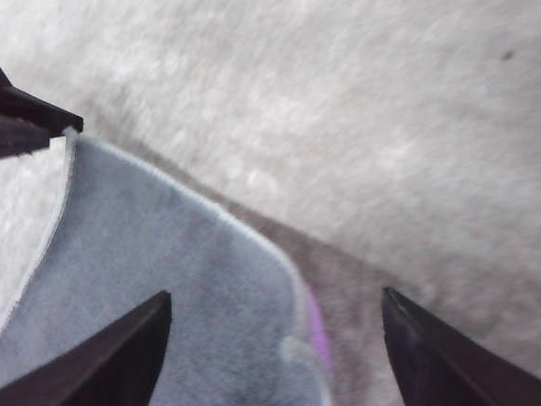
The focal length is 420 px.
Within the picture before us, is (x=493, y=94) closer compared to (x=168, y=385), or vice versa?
(x=493, y=94)

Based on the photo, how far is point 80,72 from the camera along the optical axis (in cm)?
37.7

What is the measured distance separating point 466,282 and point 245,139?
5.28 inches

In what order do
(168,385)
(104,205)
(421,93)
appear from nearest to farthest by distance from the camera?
(421,93) → (168,385) → (104,205)

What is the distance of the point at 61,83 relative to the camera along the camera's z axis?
391 mm

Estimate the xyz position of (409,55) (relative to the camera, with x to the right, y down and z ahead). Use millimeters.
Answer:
(63, -67, 192)

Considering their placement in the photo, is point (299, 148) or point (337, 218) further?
point (299, 148)

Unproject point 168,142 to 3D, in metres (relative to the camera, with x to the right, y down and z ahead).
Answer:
(-0.065, -0.039, 0.271)

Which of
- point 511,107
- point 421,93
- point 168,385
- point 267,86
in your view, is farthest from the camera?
point 267,86

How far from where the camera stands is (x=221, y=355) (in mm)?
195

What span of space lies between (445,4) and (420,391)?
16.8 centimetres

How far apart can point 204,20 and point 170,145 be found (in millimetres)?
96

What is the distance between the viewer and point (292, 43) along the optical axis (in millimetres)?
238

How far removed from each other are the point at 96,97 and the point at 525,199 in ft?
1.026

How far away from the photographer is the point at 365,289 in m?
0.168

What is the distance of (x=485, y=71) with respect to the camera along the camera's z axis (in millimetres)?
170

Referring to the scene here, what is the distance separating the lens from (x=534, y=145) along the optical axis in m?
0.151

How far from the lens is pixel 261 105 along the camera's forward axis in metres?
0.236

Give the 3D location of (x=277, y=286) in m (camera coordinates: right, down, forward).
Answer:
(0.003, 0.038, 0.191)

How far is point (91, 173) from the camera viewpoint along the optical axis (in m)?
0.299

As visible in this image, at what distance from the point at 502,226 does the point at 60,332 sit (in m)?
0.251

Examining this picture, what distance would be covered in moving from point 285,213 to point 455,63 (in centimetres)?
9.8

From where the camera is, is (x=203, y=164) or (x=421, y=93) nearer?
(x=421, y=93)
